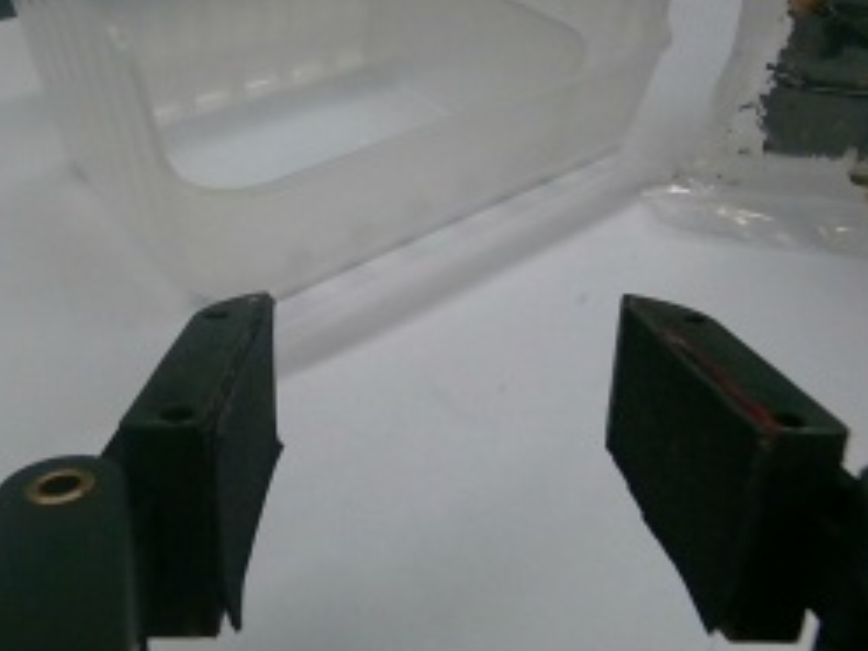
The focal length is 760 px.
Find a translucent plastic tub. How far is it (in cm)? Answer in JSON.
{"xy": [337, 61], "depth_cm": 36.8}
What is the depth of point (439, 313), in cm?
25.3
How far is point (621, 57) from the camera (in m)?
0.284
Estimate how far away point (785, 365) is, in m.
0.246
